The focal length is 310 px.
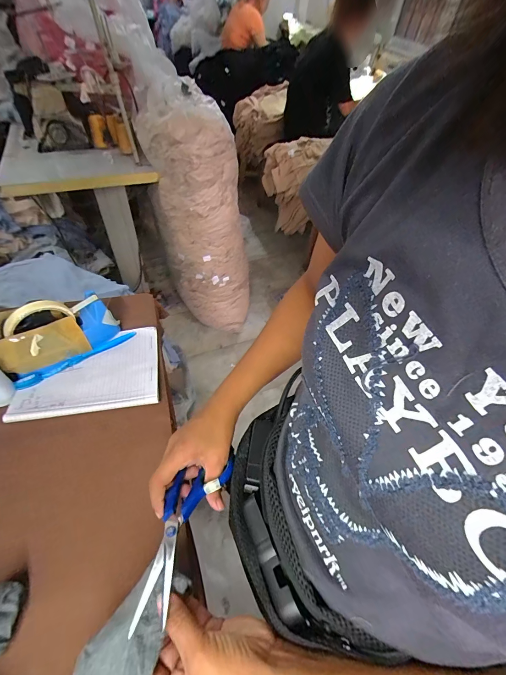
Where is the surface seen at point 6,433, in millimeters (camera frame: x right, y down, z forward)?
(-339, 132, 426)

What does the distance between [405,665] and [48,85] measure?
5.125 ft

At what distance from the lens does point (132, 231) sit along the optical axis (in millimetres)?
1709

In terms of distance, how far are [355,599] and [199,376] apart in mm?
1299

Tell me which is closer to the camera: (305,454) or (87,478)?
(305,454)

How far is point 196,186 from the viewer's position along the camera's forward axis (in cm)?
111.4

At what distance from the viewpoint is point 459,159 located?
154 millimetres

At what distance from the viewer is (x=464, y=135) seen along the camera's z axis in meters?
0.154

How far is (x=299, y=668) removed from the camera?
0.232 m

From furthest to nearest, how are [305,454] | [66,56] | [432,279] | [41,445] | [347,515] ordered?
1. [66,56]
2. [41,445]
3. [305,454]
4. [347,515]
5. [432,279]

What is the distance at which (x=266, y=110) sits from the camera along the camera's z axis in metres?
2.001

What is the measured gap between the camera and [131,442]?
1.463 ft

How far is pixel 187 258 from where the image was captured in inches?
53.23

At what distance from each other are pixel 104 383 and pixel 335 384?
0.403 metres

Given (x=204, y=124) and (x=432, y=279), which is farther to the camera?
(x=204, y=124)

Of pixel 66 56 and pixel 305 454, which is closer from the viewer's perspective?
pixel 305 454

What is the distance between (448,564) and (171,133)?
1217 mm

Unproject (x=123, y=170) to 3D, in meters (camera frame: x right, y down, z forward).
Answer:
(-0.518, -0.666, 1.237)

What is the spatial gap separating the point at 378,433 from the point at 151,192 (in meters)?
1.421

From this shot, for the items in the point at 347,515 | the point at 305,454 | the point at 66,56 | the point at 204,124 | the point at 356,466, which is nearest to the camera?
the point at 356,466

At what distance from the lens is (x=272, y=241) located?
82.77 inches

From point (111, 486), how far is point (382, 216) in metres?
0.447

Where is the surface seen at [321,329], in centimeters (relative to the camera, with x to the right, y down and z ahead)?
(4.9, -0.6, 22.0)
